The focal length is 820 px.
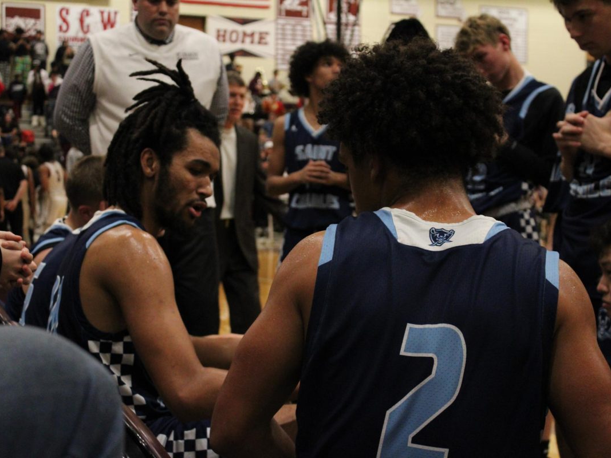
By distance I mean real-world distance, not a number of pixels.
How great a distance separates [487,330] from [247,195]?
3.62 meters

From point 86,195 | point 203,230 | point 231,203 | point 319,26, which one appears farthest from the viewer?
point 319,26

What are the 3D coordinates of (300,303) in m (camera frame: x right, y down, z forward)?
(-0.01, 0.13, 1.38)

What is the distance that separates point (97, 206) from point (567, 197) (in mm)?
1796

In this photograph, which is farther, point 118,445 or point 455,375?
point 455,375

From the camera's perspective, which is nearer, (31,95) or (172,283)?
(172,283)

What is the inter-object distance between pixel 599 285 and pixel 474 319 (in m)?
1.37

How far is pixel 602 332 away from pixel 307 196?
1704mm

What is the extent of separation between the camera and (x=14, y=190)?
11.3 metres

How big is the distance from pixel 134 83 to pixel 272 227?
1039cm

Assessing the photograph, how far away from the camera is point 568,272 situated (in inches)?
53.6

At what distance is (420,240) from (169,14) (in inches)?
93.4

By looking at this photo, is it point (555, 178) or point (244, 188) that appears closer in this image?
point (555, 178)

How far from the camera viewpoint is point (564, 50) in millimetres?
20830

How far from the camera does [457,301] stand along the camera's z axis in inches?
51.9

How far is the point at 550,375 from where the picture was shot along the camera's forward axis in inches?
53.5

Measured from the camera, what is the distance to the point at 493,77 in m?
3.55

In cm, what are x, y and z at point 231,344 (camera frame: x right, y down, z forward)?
(-22, 34, 240)

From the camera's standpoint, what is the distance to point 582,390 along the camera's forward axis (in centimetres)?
133

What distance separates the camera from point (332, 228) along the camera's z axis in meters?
1.41

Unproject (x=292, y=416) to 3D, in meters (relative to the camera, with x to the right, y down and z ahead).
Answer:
(-0.03, 0.47, 2.04)

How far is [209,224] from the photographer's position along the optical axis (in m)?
3.73

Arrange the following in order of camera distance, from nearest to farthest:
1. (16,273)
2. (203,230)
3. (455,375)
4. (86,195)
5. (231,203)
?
(455,375)
(16,273)
(86,195)
(203,230)
(231,203)
